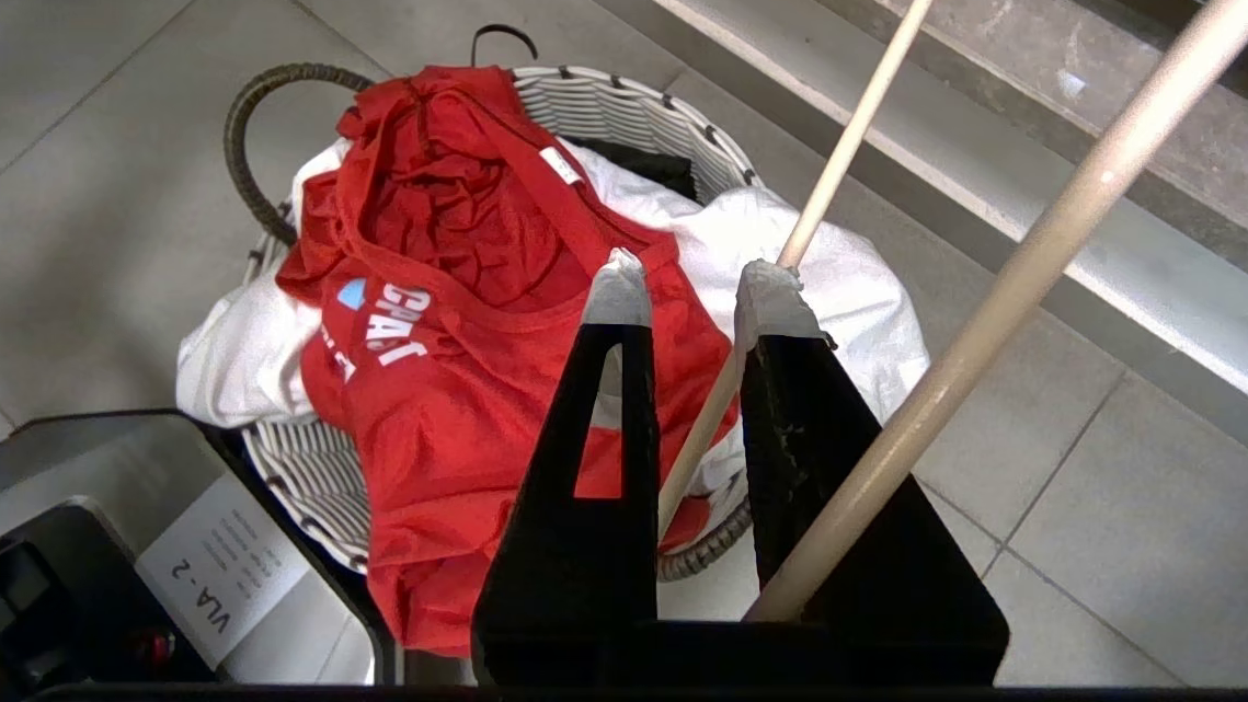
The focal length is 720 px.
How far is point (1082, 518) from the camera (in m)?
0.692
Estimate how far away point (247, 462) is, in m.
0.545
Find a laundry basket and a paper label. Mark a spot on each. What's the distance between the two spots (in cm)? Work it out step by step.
Laundry basket: at (588, 103), depth ≈ 51.4 cm
Paper label: at (222, 563), depth ≈ 51.1 cm
Offset in the image plane ≈ 42.2 cm
Depth offset = 51.4 - 51.1 = 0.3 cm
Straight-line distance = √(offset in the image plane² + depth offset²) = √(42.2² + 0.3²) = 42.2 cm
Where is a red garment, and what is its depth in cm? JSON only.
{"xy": [447, 256], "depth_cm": 41.8}
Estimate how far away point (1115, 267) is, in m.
0.642
